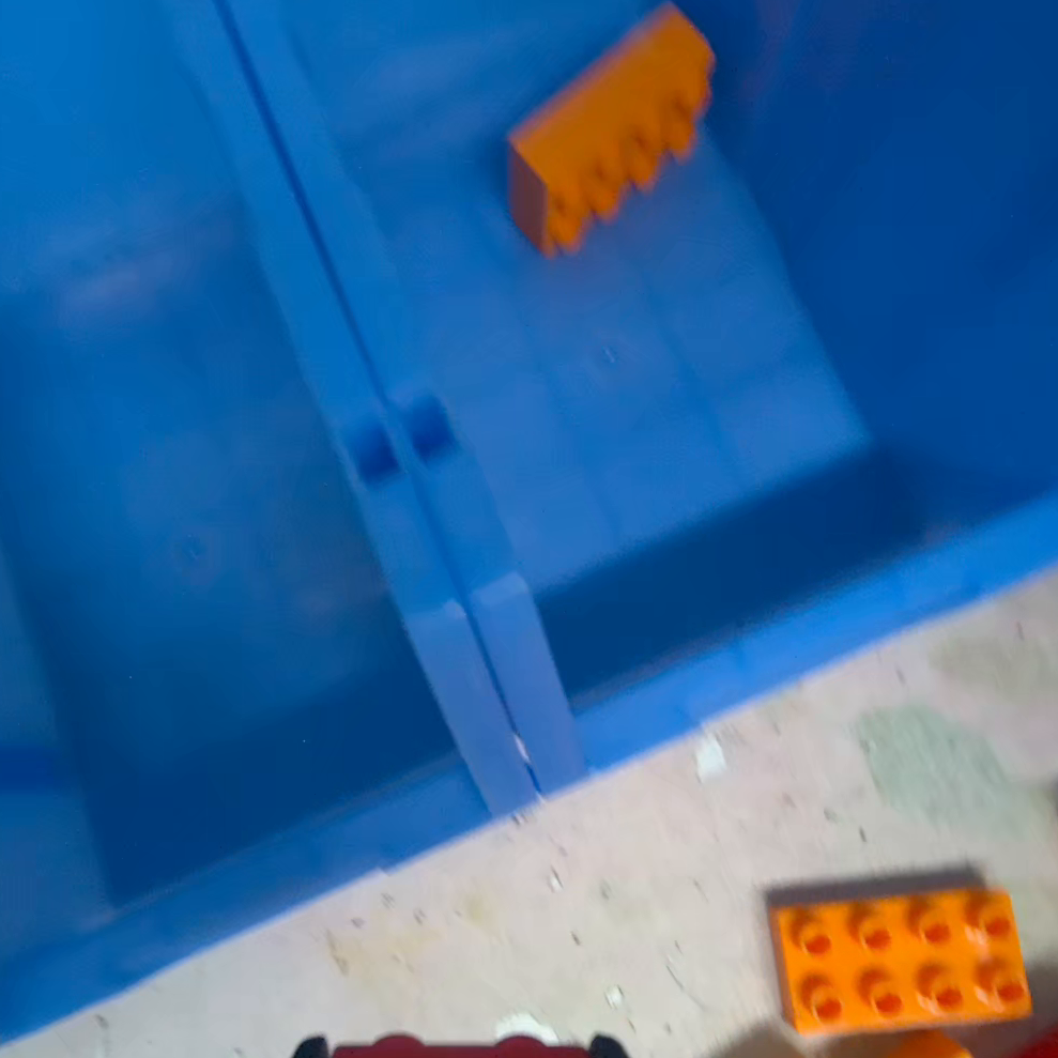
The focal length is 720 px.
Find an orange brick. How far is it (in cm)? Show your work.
Position in the image: (905, 961)
Endpoints: (782, 973), (1019, 951)
Size in pixels = sqrt((1019 - 782)^2 + (973 - 951)^2) = 238 px
Physical size: about 6.4 cm
Distance = focal length * physical size / size in pixels = 720 * 6.4 / 238 = 19.4 cm
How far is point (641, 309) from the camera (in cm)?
23.3
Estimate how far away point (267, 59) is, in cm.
13.1
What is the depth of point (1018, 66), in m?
0.14
